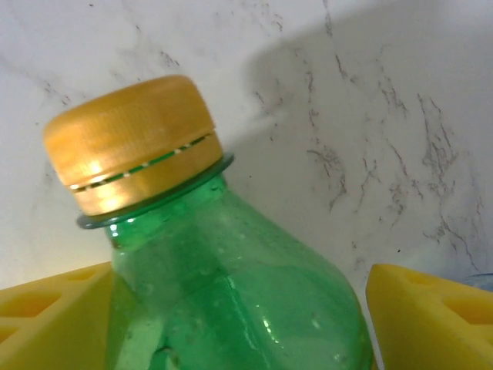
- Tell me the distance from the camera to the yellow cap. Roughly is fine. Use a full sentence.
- Relative to the camera, the yellow cap sits at a depth of 6 cm.
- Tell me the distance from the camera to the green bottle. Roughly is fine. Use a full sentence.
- Relative to the camera, the green bottle sits at a depth of 7 cm.
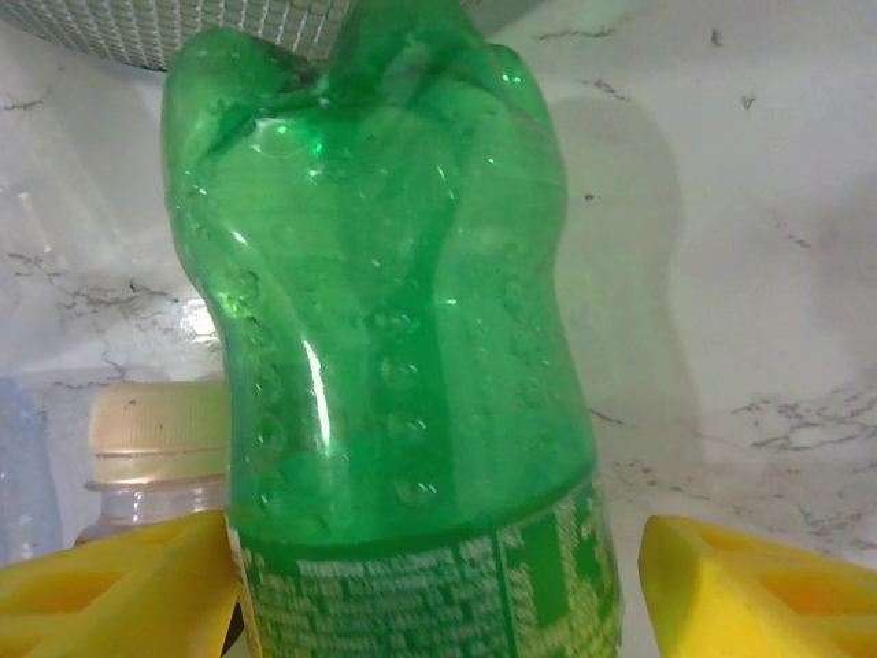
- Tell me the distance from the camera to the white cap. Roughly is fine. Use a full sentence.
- Relative to the camera, the white cap sits at a depth of 10 cm.
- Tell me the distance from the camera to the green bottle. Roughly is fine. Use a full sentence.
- Relative to the camera, the green bottle sits at a depth of 7 cm.
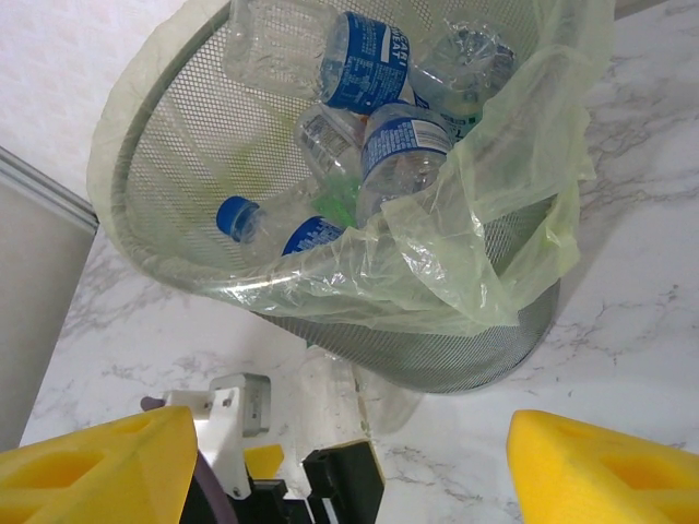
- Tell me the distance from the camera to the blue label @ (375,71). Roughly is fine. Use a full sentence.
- Relative to the camera, the blue label @ (375,71) sits at a depth of 29 cm.
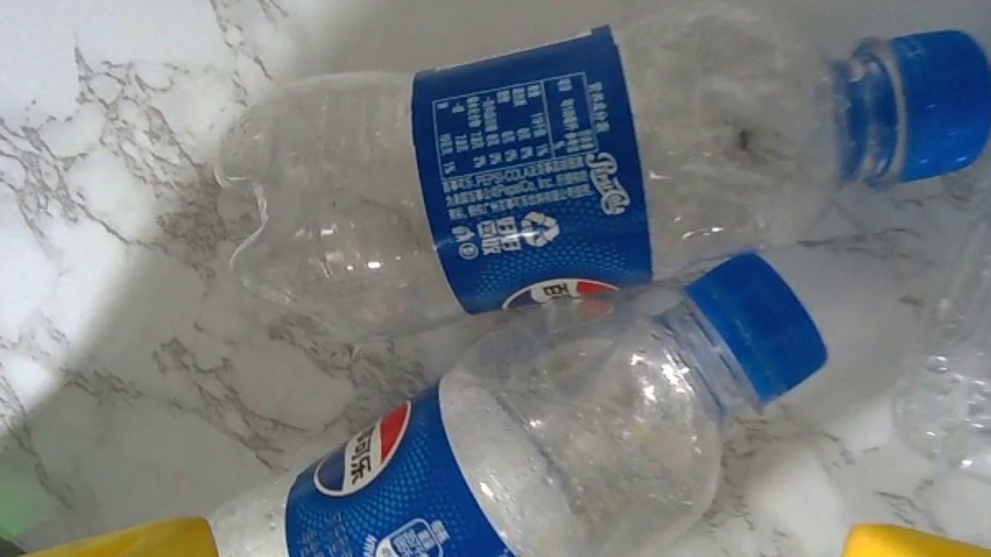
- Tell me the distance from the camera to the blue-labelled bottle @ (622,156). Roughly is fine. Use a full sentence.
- Relative to the camera, the blue-labelled bottle @ (622,156) sits at a depth of 12 cm.
